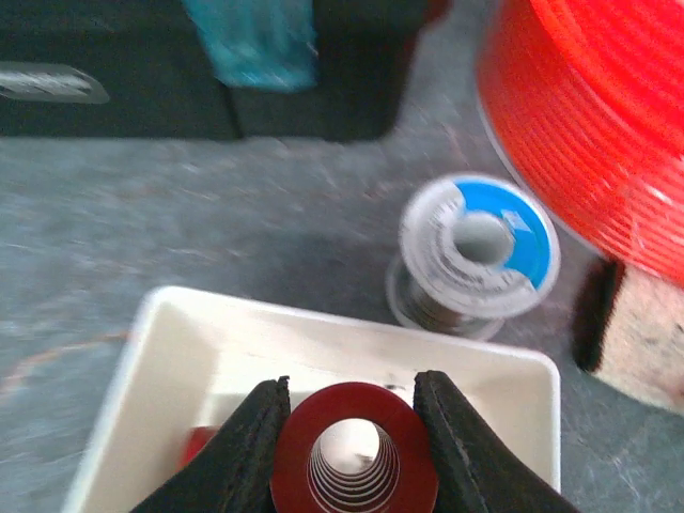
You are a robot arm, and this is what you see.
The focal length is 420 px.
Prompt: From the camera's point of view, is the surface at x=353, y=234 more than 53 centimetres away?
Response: nope

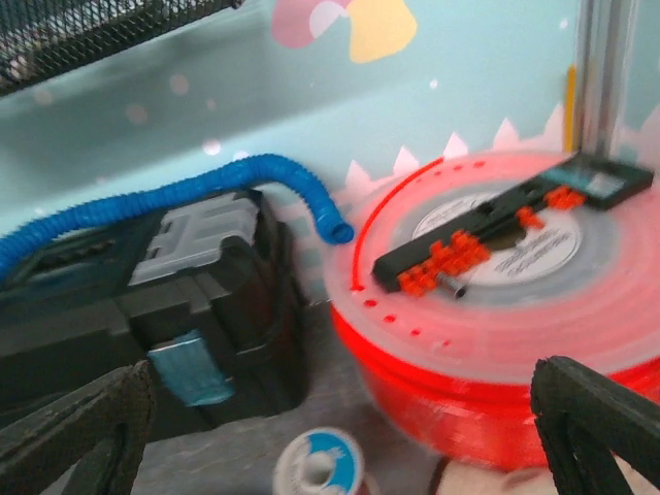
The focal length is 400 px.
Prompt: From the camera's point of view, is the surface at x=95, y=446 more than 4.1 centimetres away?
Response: yep

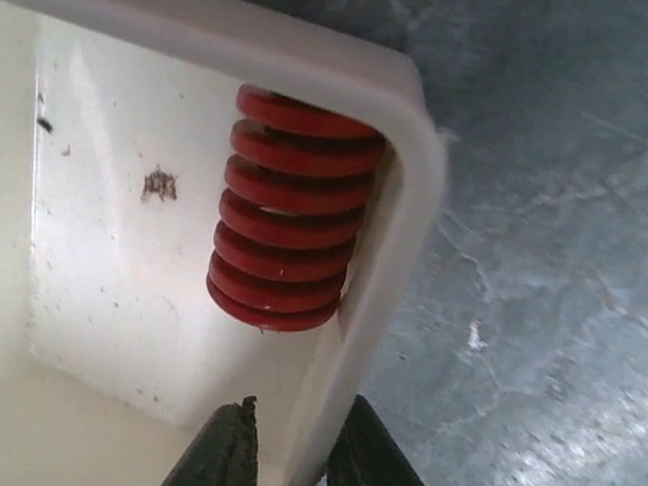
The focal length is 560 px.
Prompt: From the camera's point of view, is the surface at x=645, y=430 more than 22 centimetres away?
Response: nope

